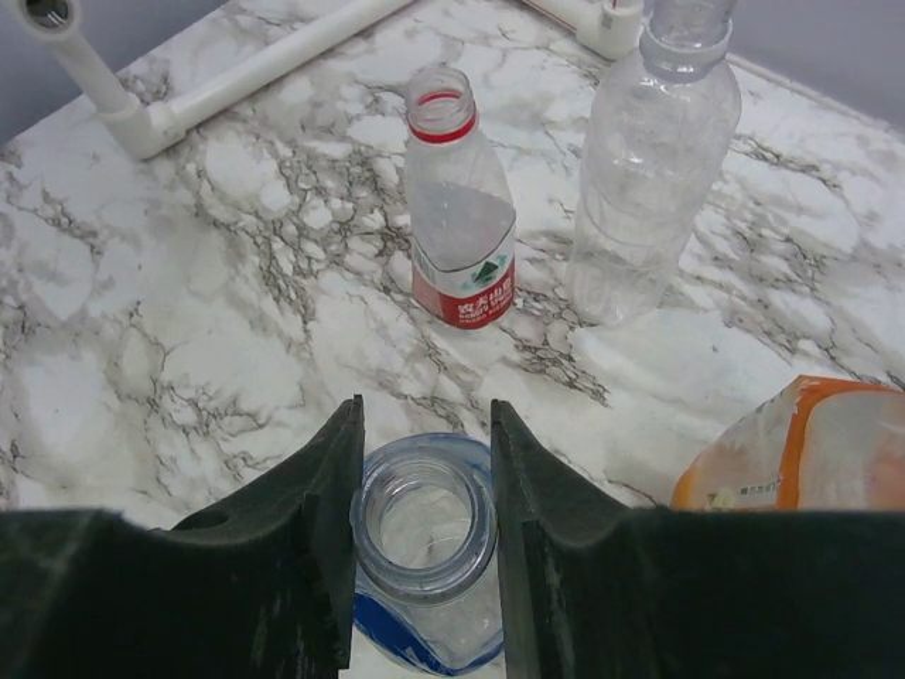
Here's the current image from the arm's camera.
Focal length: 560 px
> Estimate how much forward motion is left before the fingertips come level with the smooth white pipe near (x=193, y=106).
37.4 cm.
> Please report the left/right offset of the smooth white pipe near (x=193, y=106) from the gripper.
Left 21.6 cm.
